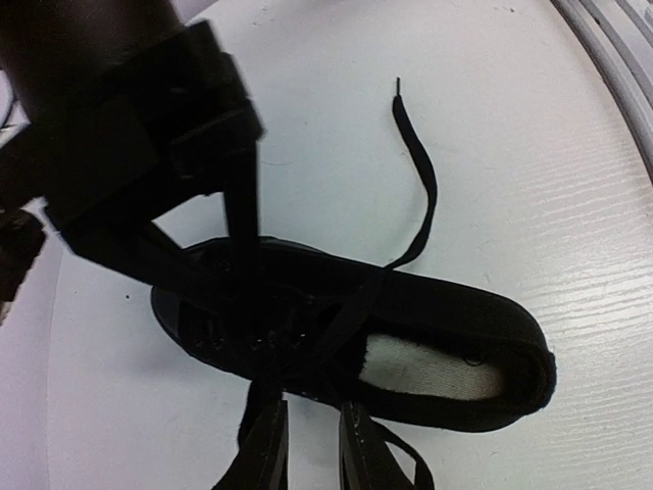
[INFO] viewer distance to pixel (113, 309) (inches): 13.1
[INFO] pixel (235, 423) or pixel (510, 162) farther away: pixel (235, 423)
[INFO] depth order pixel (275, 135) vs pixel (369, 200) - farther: pixel (275, 135)
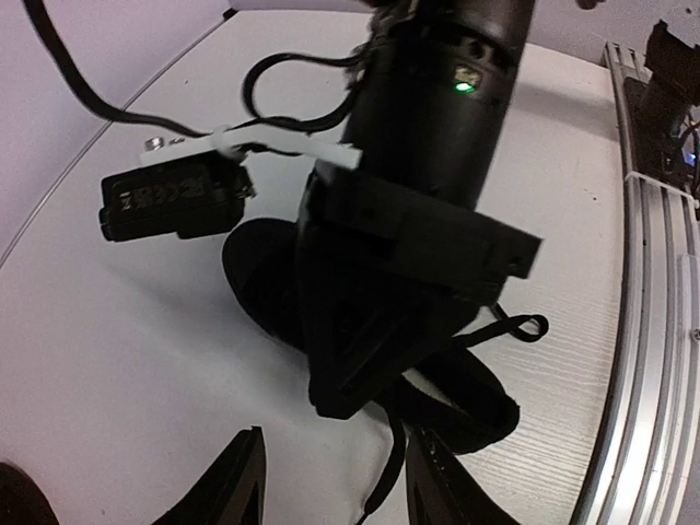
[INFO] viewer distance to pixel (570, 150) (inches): 13.7
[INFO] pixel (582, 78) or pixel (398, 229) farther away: pixel (582, 78)
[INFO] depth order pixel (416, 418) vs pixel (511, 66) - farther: pixel (416, 418)
